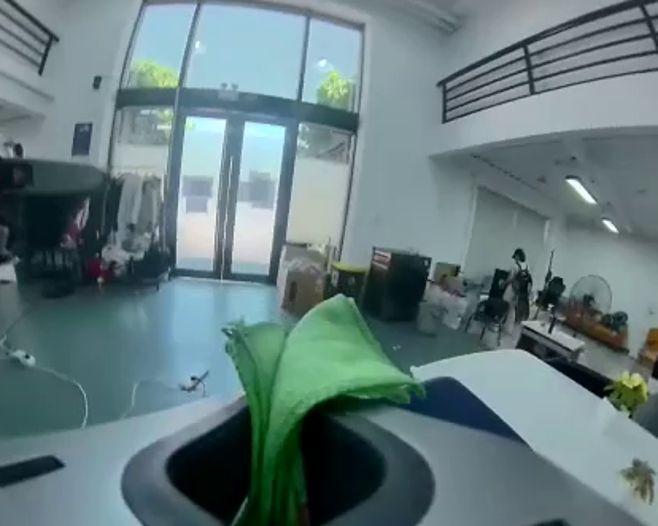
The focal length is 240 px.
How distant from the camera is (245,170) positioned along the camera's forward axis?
9.815 ft

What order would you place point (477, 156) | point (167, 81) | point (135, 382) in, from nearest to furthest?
point (135, 382), point (167, 81), point (477, 156)

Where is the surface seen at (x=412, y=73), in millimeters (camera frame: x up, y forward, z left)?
(2891, 3174, -1395)

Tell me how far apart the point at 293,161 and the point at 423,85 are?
2436 mm

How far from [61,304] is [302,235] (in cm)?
307.4

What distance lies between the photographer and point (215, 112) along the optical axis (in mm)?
2660

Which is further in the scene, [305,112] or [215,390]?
[305,112]

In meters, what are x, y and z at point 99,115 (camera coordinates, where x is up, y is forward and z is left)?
(1.939, 1.866, 2.751)

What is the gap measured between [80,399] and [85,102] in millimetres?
3474

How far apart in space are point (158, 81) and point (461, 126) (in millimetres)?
4136

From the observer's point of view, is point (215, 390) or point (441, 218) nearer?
point (215, 390)

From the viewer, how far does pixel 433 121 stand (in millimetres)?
3424

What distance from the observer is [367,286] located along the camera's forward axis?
319.8 cm

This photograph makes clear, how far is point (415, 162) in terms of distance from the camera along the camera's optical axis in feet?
11.392

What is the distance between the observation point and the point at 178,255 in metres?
2.912

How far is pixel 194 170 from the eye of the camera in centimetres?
276.1

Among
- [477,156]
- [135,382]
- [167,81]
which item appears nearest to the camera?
[135,382]

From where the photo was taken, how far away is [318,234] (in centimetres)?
351.2

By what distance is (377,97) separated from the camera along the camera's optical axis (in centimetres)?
311.2

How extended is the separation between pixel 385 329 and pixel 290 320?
3.476ft

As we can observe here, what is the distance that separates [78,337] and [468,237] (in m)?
5.319

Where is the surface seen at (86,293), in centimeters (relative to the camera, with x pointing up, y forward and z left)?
(-31.7, 177.9, 261.0)

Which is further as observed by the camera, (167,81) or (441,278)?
(441,278)
